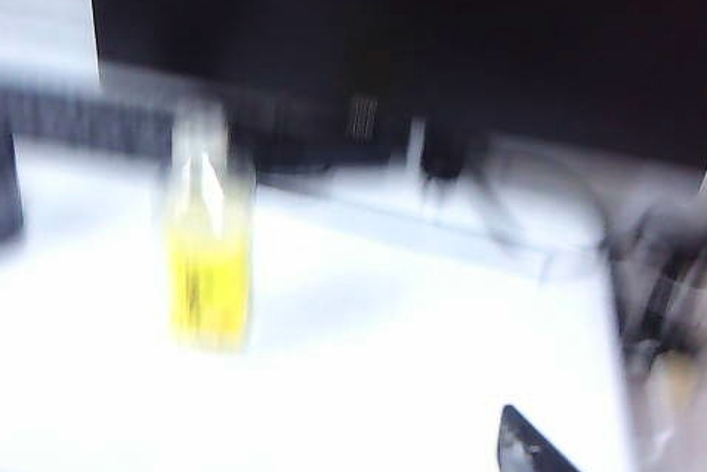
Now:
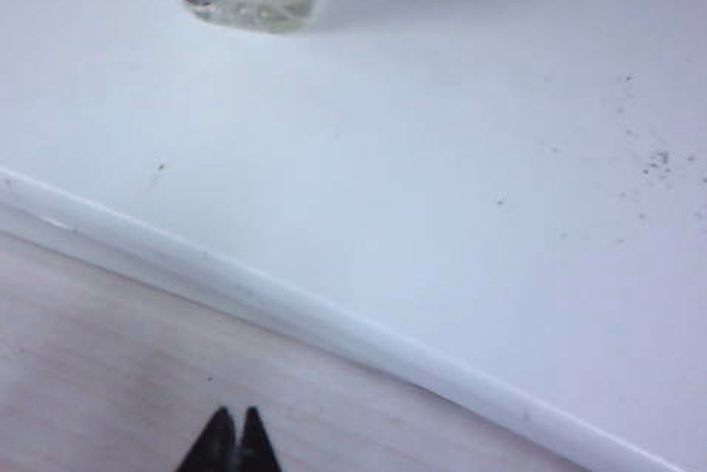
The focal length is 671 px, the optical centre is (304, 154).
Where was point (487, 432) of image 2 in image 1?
out of view
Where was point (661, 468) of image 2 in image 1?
out of view
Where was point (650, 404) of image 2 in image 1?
out of view
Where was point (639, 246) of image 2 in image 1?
out of view
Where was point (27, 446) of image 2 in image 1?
out of view
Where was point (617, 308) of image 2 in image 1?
out of view
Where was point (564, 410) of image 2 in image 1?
out of view
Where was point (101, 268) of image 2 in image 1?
out of view
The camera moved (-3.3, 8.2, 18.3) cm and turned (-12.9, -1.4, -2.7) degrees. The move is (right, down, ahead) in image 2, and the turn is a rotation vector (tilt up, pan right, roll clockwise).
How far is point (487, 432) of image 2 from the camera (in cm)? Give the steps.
In image 1: out of view, so can't triangulate
Estimated depth ≈ 17.6 cm
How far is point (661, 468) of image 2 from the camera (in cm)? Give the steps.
In image 1: out of view, so can't triangulate
Estimated depth ≈ 16.2 cm
